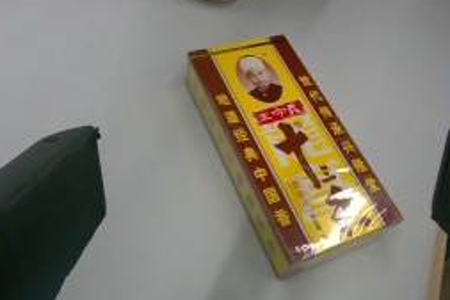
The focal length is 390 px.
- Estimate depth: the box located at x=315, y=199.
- 16.9 cm, roughly.
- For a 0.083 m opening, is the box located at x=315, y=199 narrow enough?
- yes
